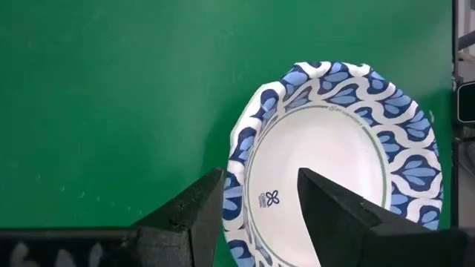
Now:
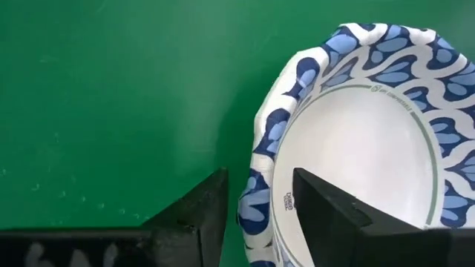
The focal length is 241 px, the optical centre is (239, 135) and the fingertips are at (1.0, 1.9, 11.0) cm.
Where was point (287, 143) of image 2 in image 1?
[261, 151]
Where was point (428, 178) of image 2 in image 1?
[378, 180]
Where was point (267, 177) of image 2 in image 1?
[239, 177]
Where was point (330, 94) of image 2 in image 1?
[295, 113]
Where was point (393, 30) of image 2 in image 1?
[335, 67]
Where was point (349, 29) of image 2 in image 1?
[300, 67]
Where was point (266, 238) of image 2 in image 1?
[239, 223]
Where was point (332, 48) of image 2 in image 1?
[288, 82]
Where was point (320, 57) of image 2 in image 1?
[279, 88]
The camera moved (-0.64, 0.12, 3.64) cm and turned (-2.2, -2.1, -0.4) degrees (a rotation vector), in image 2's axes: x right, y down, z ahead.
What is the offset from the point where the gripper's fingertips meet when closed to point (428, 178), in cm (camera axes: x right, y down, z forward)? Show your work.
Match in image 1: (378, 180)
Lens distortion: small
With the camera's turn undone = (378, 180) rotated by (2.2, 2.1, 0.4) degrees = (389, 172)
Shift in x = 389 - 428 = -39 px
Pixels from centre = 389 - 239 = 150 px
Depth = (focal length · move right - pixels from centre · move ahead) / shift = (241 · (-0.64) - 150 · 3.64) / (-39) = (-154.24 - 546) / (-39) = -700.24 / (-39) = 18.0 cm
Right of the camera ≈ 14.3 cm
Down from the camera ≈ 3.2 cm
Offset = (right, down, depth) - fingertips = (14.3, 3.2, 18.0) - (1.0, 1.9, 11.0) = (13.3, 1.3, 7.0) cm
Between the fingers? no
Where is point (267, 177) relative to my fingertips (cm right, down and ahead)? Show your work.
Match in image 1: (239, 177)
Lens distortion: small
With the camera's turn undone = (239, 177) rotated by (2.2, 2.1, 0.4) degrees = (248, 168)
Shift in x = 248 - 267 = -19 px
Pixels from centre = 248 - 239 = 9 px
Depth = (focal length · move right - pixels from centre · move ahead) / shift = (241 · (-0.64) - 9 · 3.64) / (-19) = (-154.24 - 32.76) / (-19) = -187 / (-19) = 9.8 cm
Right of the camera = (x - centre x) · depth / focal length = (267 - 239) · 9.8 / 241 = 1.1 cm
Down from the camera = (y - centre y) · depth / focal length = (177 - 135) · 9.8 / 241 = 1.7 cm
Offset = (right, down, depth) - fingertips = (1.1, 1.7, 9.8) - (1.0, 1.9, 11.0) = (0.1, -0.2, -1.2) cm
Between the fingers? yes
